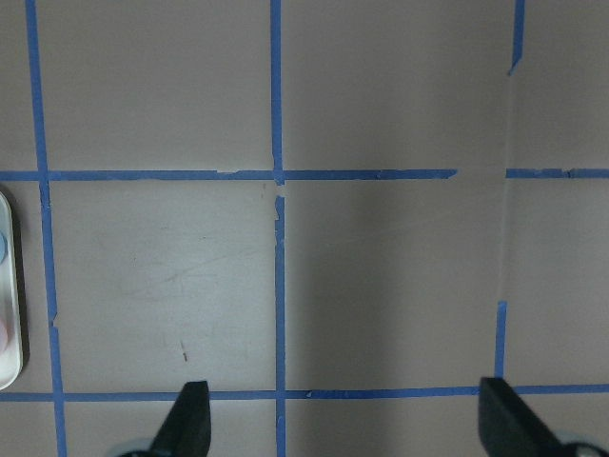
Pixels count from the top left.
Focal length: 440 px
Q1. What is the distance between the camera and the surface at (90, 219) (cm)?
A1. 45.9

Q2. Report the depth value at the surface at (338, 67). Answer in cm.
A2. 44.6

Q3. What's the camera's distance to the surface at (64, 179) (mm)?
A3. 454

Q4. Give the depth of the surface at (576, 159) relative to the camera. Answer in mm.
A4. 462

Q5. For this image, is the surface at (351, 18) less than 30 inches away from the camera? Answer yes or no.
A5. Yes.

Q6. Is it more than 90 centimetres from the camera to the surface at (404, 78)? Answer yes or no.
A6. No.

